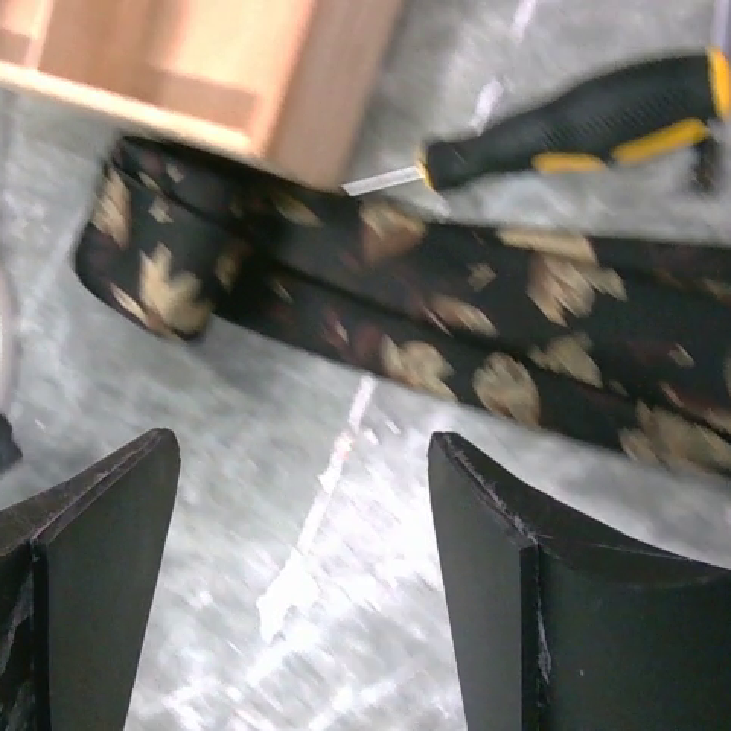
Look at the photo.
Q1. How far does the TCP still need to travel forward to reach the level of the black-and-yellow screwdriver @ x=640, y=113, in millimeters? No need to be exact.
A1. Around 75 millimetres to go.

Q2. L/R offset to the black-and-yellow screwdriver from the tips, in millimeters? No need to be exact.
A2. 85 millimetres to the right to line up with the black-and-yellow screwdriver.

Q3. Is the gripper's aim off the wooden tray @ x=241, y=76 by no more than 10 millimetres? True or false?
A3. False.

Q4. How far is the wooden tray from me, looking through this camera, in millimeters? No need to be exact.
A4. Looks like 254 millimetres.

